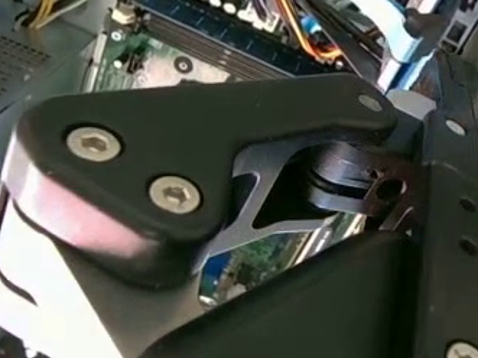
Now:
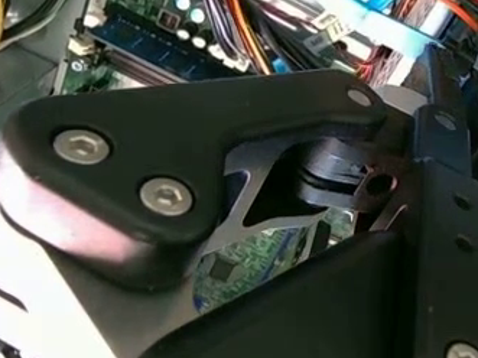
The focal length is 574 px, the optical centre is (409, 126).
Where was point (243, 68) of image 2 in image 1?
[271, 29]
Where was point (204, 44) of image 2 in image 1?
[234, 9]
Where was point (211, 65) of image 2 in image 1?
[240, 29]
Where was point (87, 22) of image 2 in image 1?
out of view
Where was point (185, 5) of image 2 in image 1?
out of view
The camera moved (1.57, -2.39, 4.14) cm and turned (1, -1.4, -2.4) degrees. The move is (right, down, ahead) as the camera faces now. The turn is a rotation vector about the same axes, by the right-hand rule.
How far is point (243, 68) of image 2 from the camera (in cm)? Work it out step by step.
Match in image 1: (271, 29)
Lens distortion: small
With the camera's turn undone = (271, 29) rotated by (-1, 1.4, 2.4) degrees = (290, 34)
Disparity in x = 290 - 243 = 47 px
Pixels from centre = 290 - 409 = -119 px
Depth = (focal length * move right - pixels from centre * move ahead) / disparity = (574 * 1.57 - (-119) * 4.14) / 47 = (901.18 - (-492.66)) / 47 = 1393.84 / 47 = 29.7 cm
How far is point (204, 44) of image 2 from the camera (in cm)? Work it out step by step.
Match in image 1: (234, 9)
Lens distortion: small
With the camera's turn undone = (234, 9) rotated by (-1, 1.4, 2.4) degrees = (255, 13)
Disparity in x = 255 - 204 = 51 px
Pixels from centre = 255 - 409 = -154 px
Depth = (focal length * move right - pixels from centre * move ahead) / disparity = (574 * 1.57 - (-154) * 4.14) / 51 = (901.18 - (-637.56)) / 51 = 1538.74 / 51 = 30.2 cm
